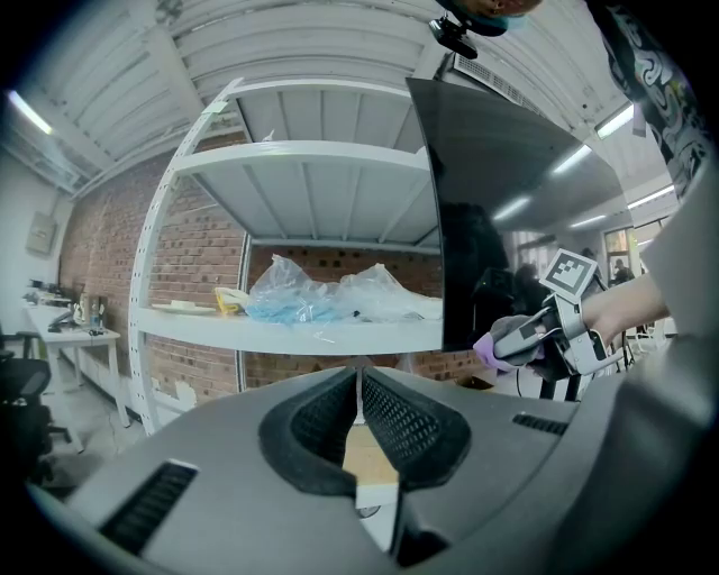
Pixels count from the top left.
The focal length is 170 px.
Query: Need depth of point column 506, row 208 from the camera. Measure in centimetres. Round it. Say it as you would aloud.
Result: Twenty-six centimetres.
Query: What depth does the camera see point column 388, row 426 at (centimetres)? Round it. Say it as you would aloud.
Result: Eight centimetres.
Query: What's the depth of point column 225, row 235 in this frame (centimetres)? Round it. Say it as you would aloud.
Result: Ninety-one centimetres.
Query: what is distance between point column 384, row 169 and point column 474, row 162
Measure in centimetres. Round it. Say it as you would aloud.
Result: Twenty-three centimetres.
